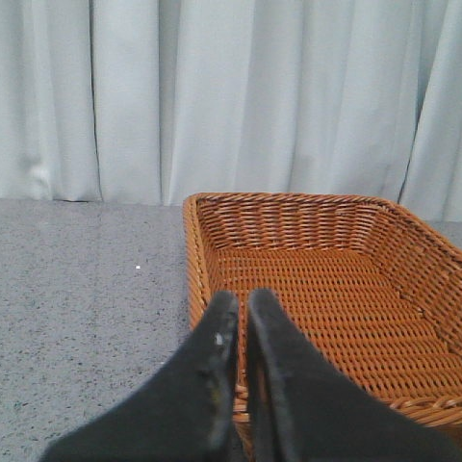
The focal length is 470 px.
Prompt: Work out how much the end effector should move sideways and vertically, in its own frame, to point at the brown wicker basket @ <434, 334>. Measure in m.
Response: 0.160 to the right, then 0.157 down

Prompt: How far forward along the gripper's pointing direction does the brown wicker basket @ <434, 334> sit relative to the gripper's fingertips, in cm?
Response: 22.8

